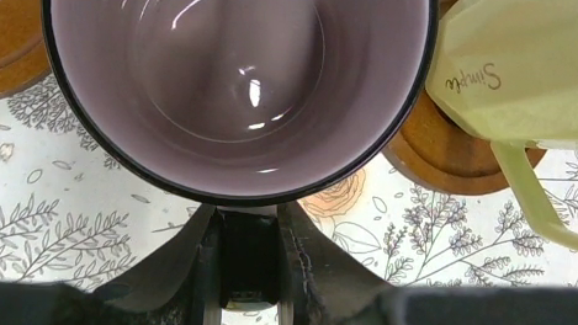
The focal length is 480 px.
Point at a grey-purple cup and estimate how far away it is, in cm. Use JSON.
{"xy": [242, 4], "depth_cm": 13.6}
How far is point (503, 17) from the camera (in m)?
0.167
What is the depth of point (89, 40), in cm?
11.0
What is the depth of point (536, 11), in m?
0.151
